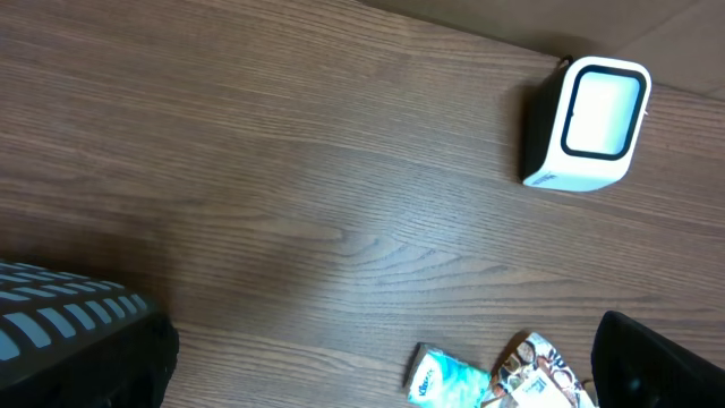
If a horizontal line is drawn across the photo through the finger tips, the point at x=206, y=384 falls below it.
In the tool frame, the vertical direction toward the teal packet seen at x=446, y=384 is down.
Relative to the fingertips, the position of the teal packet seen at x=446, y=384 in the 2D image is lower.
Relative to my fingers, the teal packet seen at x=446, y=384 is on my right.
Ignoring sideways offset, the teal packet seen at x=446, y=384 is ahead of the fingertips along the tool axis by 176 mm.
